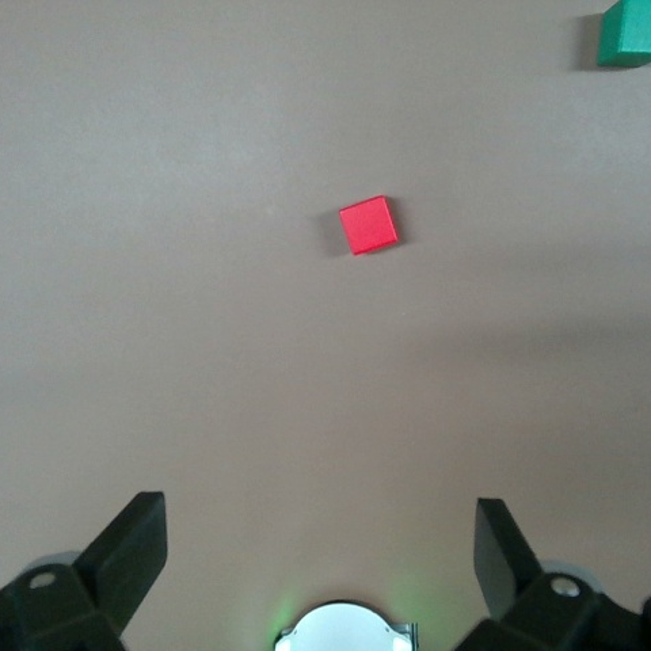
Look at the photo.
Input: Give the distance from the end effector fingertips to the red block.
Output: 16.5 inches
